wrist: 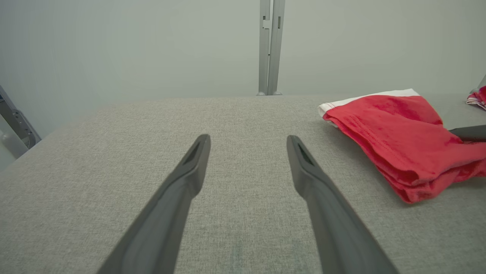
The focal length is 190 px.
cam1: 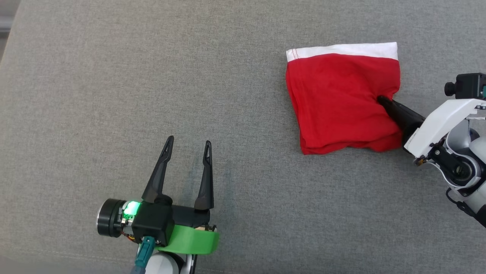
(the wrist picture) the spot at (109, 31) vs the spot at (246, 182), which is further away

The spot at (109, 31)

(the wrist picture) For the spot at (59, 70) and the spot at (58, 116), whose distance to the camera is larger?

The spot at (58, 116)

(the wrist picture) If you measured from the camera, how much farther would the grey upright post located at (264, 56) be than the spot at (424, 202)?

Roughly 48 cm

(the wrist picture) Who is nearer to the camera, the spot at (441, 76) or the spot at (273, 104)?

The spot at (273, 104)

